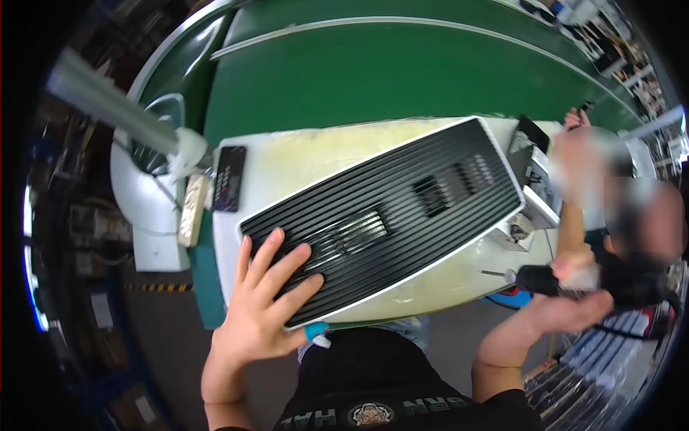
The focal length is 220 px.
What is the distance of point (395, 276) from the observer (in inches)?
8.98

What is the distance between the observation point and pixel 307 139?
44.9 cm

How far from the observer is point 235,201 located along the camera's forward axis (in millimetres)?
432

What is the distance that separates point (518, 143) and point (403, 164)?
1.445ft

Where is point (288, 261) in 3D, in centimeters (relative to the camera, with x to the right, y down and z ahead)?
(-7.0, 4.9, 20.5)

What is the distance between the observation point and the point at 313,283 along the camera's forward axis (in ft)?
0.68

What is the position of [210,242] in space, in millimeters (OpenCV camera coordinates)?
(-350, 71, 428)

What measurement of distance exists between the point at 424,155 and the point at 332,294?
7.35 inches

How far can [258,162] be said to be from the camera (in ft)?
1.44

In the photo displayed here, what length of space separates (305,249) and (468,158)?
8.60 inches

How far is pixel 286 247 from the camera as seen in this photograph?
233 mm

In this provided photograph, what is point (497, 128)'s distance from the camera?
434mm

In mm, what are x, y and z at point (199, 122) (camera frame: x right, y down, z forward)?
(-458, -253, 468)

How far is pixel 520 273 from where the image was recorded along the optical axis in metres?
0.20

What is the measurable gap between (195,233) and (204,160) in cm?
17.7

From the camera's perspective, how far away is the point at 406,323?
48.7 centimetres
